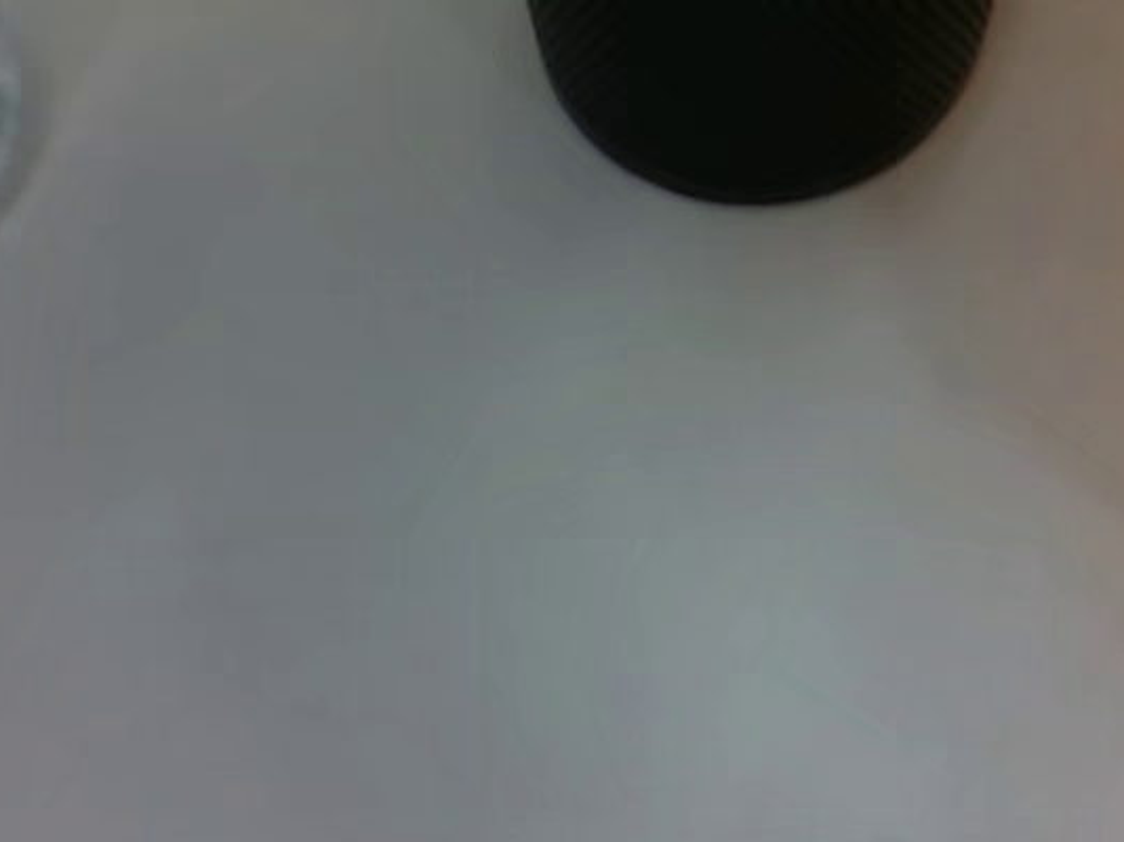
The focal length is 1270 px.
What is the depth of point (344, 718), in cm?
20.7
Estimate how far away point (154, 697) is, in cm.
21.1
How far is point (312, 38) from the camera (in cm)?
23.9
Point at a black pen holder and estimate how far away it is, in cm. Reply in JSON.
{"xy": [754, 87], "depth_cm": 19.6}
